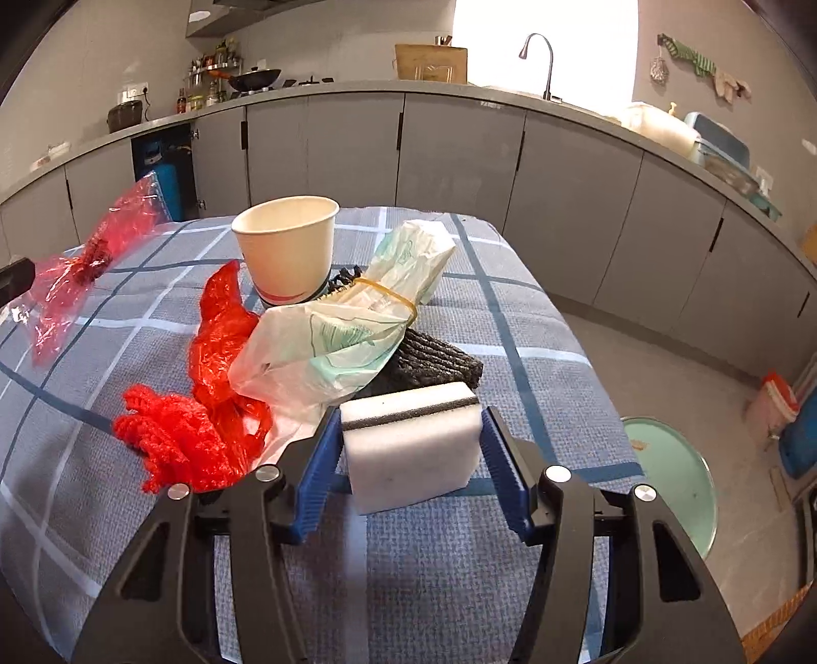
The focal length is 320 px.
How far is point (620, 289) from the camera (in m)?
1.012
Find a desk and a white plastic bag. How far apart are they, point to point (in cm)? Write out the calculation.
Desk: pixel (459, 588), depth ~ 10.2 cm
White plastic bag: pixel (352, 327), depth ~ 15.5 cm
Offset across the image ~ 12.3 cm
Depth offset = 15.5 - 10.2 = 5.3 cm
Total distance = sqrt(offset across the image**2 + depth offset**2) = sqrt(12.3**2 + 5.3**2) = 13.4 cm
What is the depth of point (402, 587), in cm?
10.2
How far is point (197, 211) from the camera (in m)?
1.541
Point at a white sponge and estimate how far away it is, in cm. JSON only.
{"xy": [410, 447], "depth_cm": 10.9}
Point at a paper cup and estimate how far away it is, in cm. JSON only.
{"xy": [288, 248], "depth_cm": 17.5}
